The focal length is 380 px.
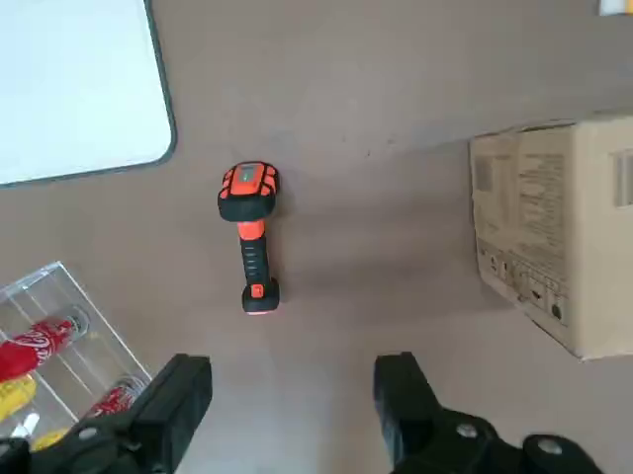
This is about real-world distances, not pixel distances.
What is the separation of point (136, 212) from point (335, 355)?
363 millimetres

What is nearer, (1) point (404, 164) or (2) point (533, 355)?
(1) point (404, 164)

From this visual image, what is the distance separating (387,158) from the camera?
1.717ft

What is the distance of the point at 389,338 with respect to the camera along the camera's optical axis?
0.582m

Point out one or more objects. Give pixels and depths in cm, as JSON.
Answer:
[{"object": "cardboard box", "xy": [560, 221], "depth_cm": 32.7}, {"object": "bottle rack", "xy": [87, 363], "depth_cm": 60.4}, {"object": "table", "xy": [396, 89], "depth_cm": 50.4}, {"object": "barcode scanner", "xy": [248, 231], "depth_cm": 46.9}]

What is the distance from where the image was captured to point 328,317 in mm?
577

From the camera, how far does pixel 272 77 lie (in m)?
0.504

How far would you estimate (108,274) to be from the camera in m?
0.570

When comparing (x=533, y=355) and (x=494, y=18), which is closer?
(x=494, y=18)

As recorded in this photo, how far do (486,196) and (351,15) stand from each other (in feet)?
0.942

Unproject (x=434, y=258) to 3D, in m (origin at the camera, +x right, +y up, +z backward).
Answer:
(0.166, -0.025, -0.553)

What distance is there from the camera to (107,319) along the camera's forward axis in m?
0.587

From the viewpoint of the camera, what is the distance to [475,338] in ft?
1.903

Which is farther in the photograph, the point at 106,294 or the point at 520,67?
the point at 106,294

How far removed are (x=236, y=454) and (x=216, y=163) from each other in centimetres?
47.9

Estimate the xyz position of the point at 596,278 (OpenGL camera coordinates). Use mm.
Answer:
(230, -32, -315)

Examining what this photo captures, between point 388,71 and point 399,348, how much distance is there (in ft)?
1.305

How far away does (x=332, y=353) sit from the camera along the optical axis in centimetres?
59.0
